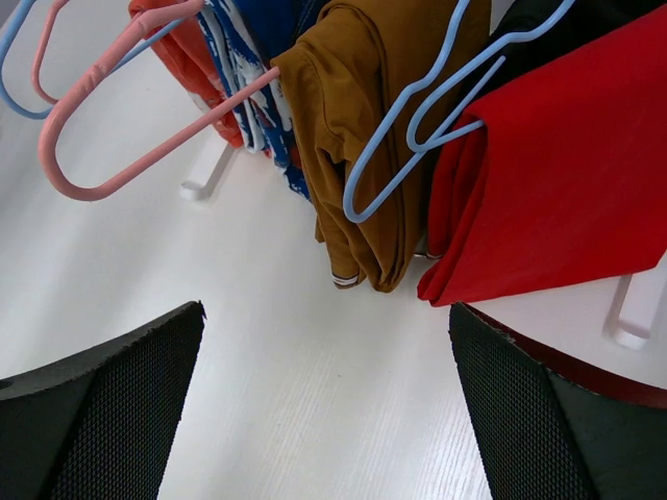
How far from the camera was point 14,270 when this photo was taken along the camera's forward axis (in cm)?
55.4

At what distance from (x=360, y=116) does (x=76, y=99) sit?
0.421ft

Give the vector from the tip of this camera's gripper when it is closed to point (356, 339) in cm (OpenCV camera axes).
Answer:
(3.0, 7.4, 30.3)

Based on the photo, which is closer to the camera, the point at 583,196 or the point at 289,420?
the point at 583,196

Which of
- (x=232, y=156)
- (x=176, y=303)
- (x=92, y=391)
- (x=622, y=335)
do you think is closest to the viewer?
(x=92, y=391)

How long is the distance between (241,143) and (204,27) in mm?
231

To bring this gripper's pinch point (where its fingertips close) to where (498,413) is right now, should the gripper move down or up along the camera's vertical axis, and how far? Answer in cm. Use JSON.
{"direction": "down", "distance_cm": 2.2}

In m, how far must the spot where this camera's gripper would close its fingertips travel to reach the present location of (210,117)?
0.09

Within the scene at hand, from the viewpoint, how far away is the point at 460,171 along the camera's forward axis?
257mm

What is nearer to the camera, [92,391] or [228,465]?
[92,391]

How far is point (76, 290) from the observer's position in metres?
0.53

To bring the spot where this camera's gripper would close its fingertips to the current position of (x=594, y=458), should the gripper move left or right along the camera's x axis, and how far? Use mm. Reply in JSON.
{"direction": "right", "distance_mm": 48}

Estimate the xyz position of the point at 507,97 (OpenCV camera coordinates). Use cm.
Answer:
(8.5, -7.6, 19.8)

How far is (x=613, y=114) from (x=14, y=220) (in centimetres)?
71.0

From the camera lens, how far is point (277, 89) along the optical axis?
36.0cm

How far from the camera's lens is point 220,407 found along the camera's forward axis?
1.489ft

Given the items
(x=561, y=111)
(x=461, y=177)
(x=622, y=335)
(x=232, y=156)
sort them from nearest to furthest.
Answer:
(x=561, y=111) < (x=461, y=177) < (x=622, y=335) < (x=232, y=156)

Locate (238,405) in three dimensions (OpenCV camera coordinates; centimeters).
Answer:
(-10.6, 16.9, 45.1)

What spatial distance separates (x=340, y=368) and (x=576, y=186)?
29.0 cm

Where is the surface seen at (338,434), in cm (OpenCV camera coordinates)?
(0.5, 19.0, 42.6)

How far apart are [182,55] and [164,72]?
0.30m

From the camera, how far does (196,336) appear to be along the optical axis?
0.14m

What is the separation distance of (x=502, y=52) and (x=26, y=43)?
809 millimetres

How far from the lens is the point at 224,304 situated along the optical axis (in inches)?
19.24

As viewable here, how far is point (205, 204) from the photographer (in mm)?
534

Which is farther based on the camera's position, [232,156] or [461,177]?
[232,156]

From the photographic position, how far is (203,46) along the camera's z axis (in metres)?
0.34
